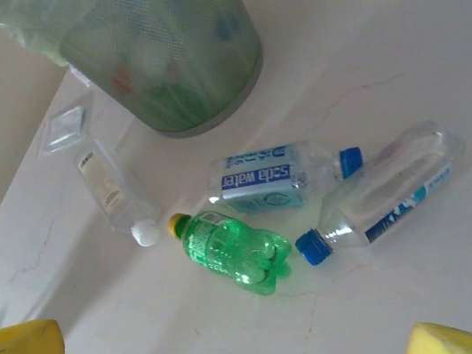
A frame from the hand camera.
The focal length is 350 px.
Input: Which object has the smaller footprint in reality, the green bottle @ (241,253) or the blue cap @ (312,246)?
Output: The blue cap
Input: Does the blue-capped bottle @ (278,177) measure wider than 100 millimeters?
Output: No
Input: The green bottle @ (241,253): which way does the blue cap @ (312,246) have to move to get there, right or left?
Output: Left
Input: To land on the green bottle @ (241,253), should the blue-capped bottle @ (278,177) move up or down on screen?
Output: Down
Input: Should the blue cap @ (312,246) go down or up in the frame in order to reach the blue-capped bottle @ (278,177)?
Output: Up
